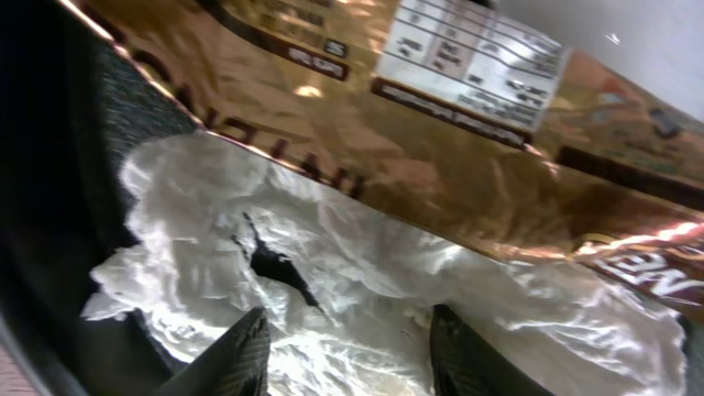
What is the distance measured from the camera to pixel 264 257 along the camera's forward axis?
3.33 inches

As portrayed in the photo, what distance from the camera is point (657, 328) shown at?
2.94 inches

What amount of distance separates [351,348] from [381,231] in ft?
0.097

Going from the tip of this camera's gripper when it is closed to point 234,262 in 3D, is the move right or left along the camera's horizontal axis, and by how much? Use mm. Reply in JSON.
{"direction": "left", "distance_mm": 27}

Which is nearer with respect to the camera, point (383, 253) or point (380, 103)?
point (380, 103)

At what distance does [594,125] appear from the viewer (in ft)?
0.173

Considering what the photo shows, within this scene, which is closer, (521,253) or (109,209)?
(521,253)

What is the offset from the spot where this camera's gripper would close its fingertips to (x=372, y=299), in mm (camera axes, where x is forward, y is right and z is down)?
(-12, 5, -10)

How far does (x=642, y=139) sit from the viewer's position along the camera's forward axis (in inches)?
2.06

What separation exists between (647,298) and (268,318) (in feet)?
0.271

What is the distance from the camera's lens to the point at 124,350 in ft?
0.325

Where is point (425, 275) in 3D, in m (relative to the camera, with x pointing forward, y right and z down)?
(0.078, 0.016, 0.017)

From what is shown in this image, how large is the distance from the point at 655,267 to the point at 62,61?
12.5cm

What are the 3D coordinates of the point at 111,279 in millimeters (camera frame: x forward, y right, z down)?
(86, -59, 20)

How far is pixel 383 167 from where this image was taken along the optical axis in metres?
0.060

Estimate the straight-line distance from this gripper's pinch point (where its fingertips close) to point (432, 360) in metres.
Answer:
0.023

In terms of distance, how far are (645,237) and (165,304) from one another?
9.7cm

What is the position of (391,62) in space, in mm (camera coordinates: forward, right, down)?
(56, 6, -21)

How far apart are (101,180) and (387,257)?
6.9cm

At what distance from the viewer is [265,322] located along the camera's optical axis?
9.0 cm

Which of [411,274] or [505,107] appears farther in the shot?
[411,274]

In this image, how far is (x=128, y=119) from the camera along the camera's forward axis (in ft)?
0.270

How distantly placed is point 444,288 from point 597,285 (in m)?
0.031

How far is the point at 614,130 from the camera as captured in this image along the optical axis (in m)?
0.053
